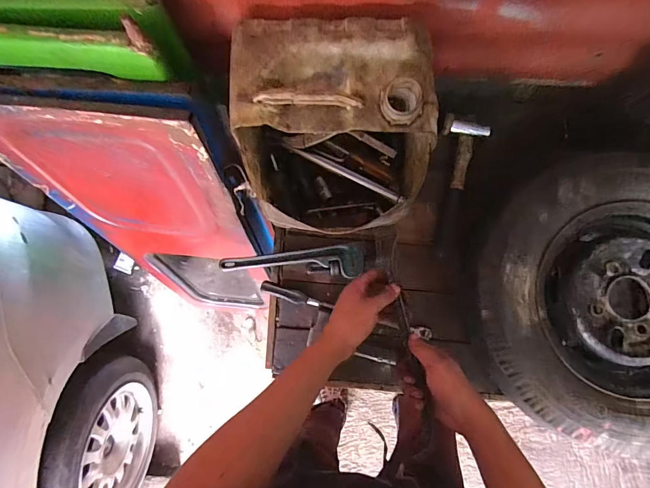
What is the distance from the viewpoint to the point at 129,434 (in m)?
1.258

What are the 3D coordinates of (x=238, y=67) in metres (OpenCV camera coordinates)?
(-0.115, -0.234, 0.509)

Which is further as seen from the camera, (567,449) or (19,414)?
(567,449)

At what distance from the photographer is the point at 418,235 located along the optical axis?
756 mm

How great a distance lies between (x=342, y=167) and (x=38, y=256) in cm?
80.4

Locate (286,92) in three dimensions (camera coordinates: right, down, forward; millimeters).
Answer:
(-49, -194, 491)

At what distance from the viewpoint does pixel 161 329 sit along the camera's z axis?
1473 millimetres

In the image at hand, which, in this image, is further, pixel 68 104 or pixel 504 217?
pixel 504 217

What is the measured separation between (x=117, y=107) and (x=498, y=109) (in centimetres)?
67.2

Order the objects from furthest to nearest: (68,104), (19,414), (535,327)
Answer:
(19,414)
(535,327)
(68,104)

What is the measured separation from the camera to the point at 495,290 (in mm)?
613

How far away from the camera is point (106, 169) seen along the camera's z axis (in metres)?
0.622

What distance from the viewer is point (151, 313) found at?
148.7 cm

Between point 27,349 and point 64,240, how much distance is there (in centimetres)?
30.8

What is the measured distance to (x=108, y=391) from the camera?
1.116 m

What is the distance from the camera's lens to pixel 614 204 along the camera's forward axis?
63.9 centimetres

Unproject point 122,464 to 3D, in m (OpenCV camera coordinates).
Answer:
(-0.679, 0.745, 1.215)

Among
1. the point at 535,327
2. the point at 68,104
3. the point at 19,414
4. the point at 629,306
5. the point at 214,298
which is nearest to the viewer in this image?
the point at 68,104

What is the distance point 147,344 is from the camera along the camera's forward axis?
1473 mm

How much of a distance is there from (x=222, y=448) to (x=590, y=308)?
634mm

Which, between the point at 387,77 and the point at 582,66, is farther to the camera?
the point at 582,66

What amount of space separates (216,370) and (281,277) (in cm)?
89.9

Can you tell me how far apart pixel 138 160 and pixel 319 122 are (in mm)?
283
